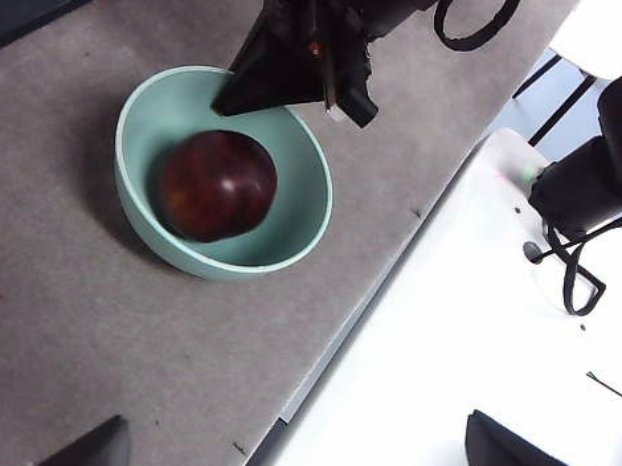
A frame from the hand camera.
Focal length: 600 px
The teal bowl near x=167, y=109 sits 26.5 cm from the gripper's fingertips.
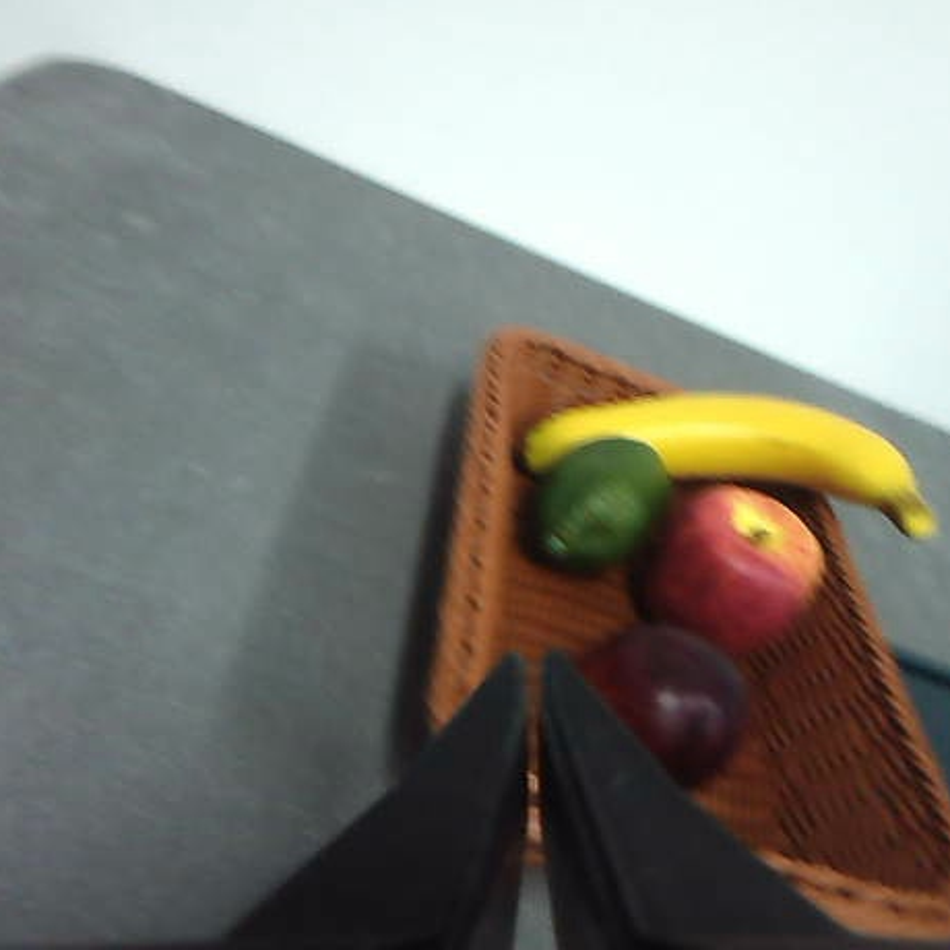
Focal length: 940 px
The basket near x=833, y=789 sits 28.7 cm from the gripper's fingertips.
